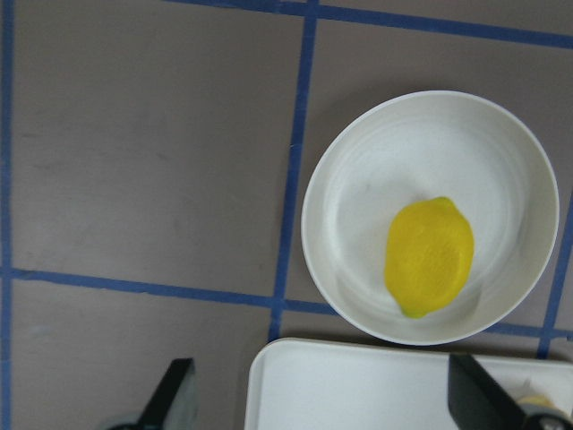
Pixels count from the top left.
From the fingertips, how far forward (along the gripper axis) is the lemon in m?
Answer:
0.138 metres.
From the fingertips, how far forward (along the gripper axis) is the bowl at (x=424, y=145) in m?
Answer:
0.186 metres.
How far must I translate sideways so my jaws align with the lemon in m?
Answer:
Right: 0.088 metres.
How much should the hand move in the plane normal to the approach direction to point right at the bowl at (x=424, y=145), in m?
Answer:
Right: 0.097 metres / up: 0.093 metres.
